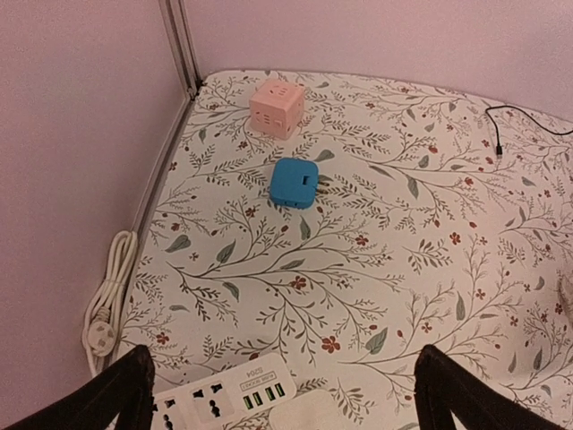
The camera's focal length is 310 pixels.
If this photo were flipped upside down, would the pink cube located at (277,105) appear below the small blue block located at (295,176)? Yes.
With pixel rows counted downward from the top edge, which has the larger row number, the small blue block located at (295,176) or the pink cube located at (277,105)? The small blue block.
